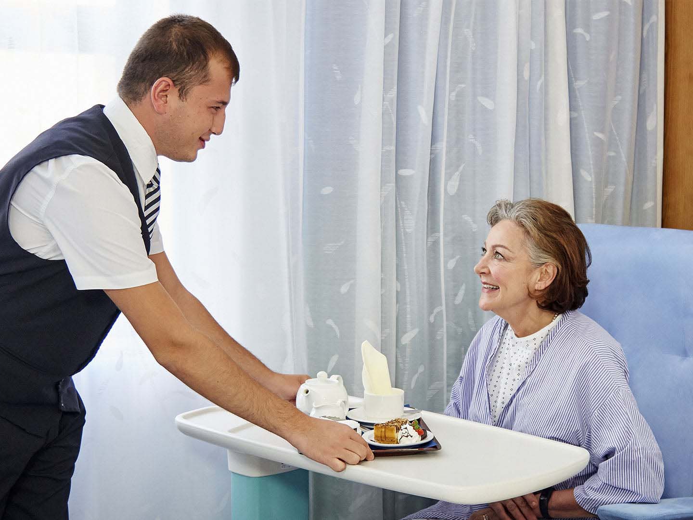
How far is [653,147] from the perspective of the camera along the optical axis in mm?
2508

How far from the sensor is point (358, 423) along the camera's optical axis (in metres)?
1.56

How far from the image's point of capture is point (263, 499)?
166 cm

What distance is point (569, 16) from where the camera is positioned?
7.84 feet

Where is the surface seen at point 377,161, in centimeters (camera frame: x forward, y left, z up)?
(204, -8, 26)

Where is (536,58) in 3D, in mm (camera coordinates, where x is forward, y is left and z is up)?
(2307, -556, 589)

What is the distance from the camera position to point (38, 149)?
124cm

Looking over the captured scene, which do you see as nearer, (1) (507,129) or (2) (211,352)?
(2) (211,352)

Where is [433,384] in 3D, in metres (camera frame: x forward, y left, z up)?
(2.24, -0.25, -0.36)

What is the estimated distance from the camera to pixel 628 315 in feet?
6.39

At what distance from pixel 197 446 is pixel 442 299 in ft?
2.60

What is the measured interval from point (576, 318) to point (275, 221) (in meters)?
0.76

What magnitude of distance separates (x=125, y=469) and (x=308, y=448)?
74 centimetres

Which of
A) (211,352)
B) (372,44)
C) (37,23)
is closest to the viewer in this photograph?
(211,352)

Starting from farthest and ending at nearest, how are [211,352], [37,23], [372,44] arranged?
1. [372,44]
2. [37,23]
3. [211,352]

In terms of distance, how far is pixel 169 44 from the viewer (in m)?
1.38

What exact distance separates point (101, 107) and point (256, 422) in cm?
64

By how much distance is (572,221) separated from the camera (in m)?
1.81

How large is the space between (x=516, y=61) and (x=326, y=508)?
53.2 inches

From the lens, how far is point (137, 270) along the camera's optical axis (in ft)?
3.97

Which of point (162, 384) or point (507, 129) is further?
point (507, 129)

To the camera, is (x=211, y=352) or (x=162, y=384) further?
(x=162, y=384)

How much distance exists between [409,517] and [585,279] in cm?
67
